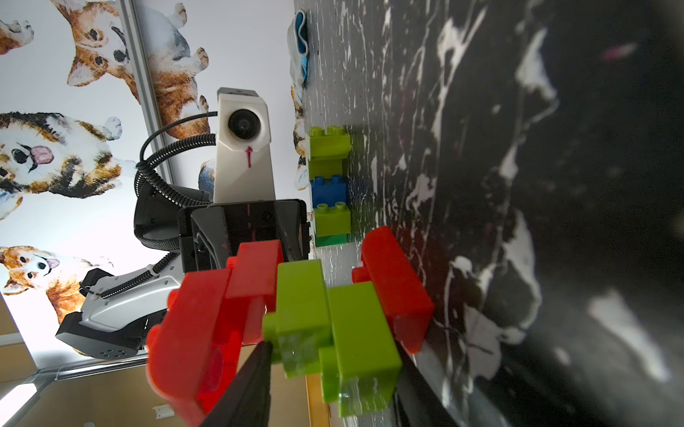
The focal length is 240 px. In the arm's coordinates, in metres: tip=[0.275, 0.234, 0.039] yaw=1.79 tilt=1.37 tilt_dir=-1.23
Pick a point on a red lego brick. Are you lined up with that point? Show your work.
Red lego brick: pixel (388, 270)
Where the gripper would land, going straight down: (333, 353)
Error right in the picture ≈ -0.014 m (measured in the arm's xy plane; from this camera angle, the point appears right of the landing spot)
Error up in the picture ≈ 0.024 m
Picture right, in the arm's axes = (cos(yaw), sin(yaw)) = (cos(1.79), sin(1.79)) = (-0.217, 0.976)
Picture up, in the arm's axes = (-sin(yaw), cos(yaw)) = (-0.976, -0.217)
Move = error right × picture right + error up × picture up = -0.014 × (-0.217, 0.976) + 0.024 × (-0.976, -0.217) = (-0.020, -0.019) m
New position = tip + move = (0.275, 0.234) + (-0.020, -0.019) = (0.255, 0.215) m
Length of the move = √((-0.020)² + (-0.019)²) = 0.028 m
Lined up (within 0.02 m)? 0.028 ≥ 0.02, so no
